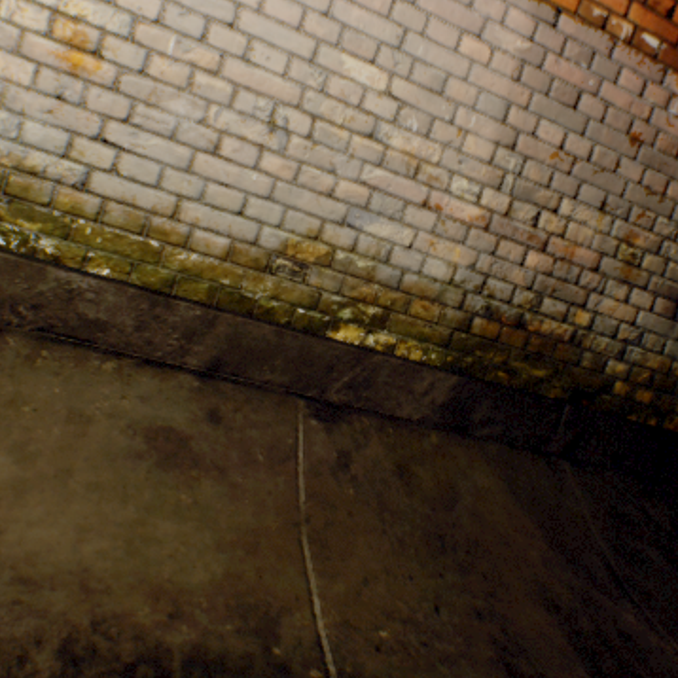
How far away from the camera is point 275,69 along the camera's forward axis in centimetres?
228

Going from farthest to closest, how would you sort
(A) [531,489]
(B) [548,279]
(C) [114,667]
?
(B) [548,279] > (A) [531,489] > (C) [114,667]

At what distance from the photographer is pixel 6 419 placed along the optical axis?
6.12ft

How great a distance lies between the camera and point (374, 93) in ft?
7.82

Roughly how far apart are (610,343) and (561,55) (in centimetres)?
138

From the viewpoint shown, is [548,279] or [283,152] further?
[548,279]

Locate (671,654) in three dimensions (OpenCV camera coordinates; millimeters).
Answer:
(1082, 1014, 1929)

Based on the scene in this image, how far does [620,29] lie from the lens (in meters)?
2.54

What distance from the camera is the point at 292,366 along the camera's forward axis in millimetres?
2434

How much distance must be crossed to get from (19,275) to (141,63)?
2.79 ft

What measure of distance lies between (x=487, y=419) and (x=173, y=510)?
4.72ft

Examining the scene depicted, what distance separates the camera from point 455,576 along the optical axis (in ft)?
6.40

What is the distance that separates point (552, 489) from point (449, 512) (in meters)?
0.59

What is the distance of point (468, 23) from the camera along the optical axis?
2.40 metres

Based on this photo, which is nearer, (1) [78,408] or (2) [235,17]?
(1) [78,408]

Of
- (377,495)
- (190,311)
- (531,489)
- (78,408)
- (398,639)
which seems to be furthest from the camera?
(531,489)

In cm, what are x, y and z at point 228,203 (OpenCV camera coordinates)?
(-41, -53, 236)

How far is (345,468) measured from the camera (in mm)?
2201

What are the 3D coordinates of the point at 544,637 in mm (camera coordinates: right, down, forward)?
(620, 881, 1811)

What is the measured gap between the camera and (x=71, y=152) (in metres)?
2.20

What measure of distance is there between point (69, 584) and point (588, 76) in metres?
2.67

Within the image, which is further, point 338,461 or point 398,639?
point 338,461

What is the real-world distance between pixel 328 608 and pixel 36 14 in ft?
6.90
